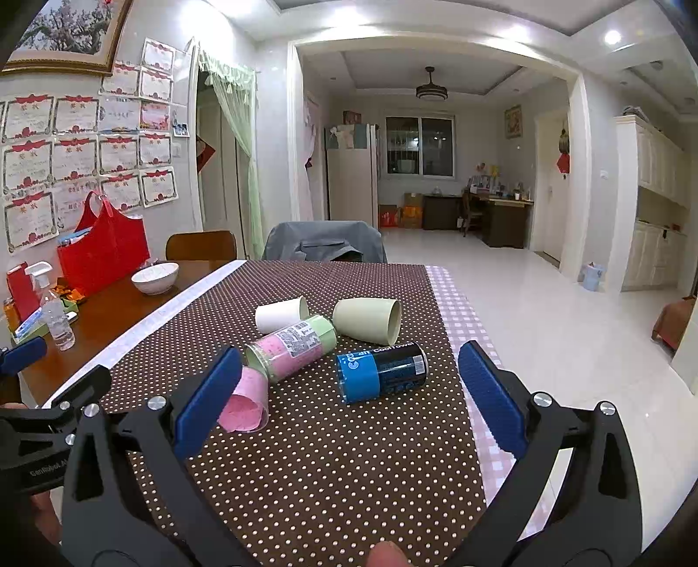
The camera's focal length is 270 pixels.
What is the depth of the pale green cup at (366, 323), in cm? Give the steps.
True size ≈ 7.2 cm
Opposite edges: (365, 341), (368, 297)
Size in pixels = √((368 - 365)² + (341 - 297)²) = 44 px
Depth = focal length · true size / size in pixels = 270 · 7.2 / 44 = 44.2 cm
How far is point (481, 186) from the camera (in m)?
4.33
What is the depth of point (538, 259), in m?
2.98
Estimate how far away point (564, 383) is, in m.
1.05
